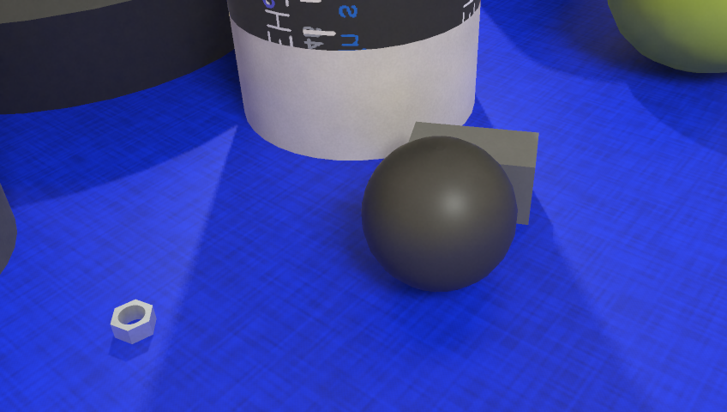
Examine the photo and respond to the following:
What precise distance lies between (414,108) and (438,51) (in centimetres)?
2.0

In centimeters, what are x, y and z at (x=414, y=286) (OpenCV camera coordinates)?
(1.3, 2.0, 18.1)

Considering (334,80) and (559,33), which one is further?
(559,33)

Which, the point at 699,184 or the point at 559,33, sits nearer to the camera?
the point at 699,184

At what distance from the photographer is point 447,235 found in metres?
0.167

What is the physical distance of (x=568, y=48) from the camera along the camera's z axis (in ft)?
1.002

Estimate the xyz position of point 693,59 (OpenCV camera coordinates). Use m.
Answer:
(0.119, -0.053, 0.261)

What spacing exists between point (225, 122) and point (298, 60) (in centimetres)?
5.4

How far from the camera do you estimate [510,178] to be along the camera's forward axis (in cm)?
20.5

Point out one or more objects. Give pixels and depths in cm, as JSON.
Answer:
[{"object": "ball", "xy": [439, 214], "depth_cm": 16.7}]

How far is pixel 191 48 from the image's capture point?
288mm

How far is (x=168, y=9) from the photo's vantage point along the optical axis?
260 mm

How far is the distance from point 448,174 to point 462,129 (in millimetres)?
53

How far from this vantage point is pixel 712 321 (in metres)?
0.180

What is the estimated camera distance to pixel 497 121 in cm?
26.0

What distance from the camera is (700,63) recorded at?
0.261m

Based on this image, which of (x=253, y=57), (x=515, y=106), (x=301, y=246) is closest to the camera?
(x=301, y=246)

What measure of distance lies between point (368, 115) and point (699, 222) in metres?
0.105
